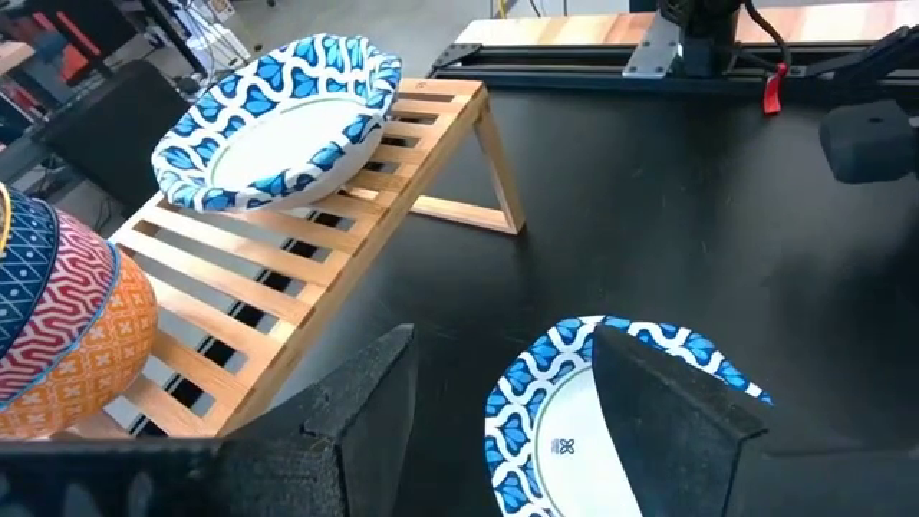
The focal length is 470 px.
In the photo, the bowl @ (276, 137) is found to the left of the gripper.
To line the gripper up with the bowl @ (276, 137) in its own frame, it must move 2.3cm up.
In the pointing direction, the distance still to close between the jaws and the bowl @ (276, 137) is 29.4cm.
